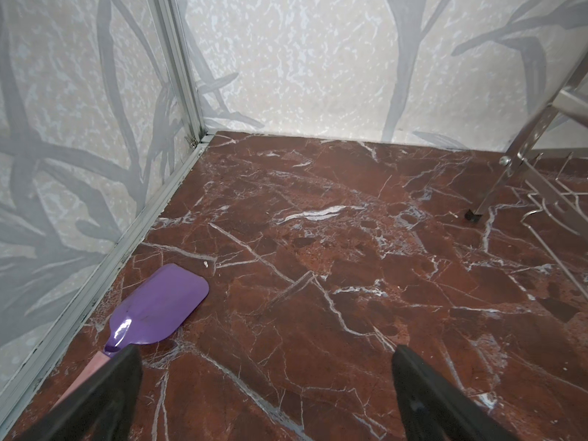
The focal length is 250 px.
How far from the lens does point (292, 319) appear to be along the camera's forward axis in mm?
249

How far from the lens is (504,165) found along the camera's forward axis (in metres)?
0.288

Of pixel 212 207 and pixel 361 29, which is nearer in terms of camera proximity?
pixel 212 207

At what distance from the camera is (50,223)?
0.865ft

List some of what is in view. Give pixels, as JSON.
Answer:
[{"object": "pink handle", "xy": [89, 370]}]

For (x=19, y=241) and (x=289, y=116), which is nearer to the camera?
(x=19, y=241)

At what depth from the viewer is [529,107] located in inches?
17.08

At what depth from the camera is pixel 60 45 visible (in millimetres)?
251

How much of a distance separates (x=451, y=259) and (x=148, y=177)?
0.467 metres

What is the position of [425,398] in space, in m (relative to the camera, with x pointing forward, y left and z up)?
(0.079, -0.039, -0.050)

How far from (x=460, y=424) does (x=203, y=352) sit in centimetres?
21.4

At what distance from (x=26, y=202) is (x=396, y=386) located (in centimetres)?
36.3

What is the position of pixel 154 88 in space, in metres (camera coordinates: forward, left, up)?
(0.403, 0.241, 0.213)

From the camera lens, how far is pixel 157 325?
0.219m

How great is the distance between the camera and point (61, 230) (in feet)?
0.910

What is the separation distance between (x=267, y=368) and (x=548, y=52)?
540 millimetres

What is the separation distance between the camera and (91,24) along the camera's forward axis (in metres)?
0.283

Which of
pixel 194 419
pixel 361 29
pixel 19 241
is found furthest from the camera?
pixel 361 29
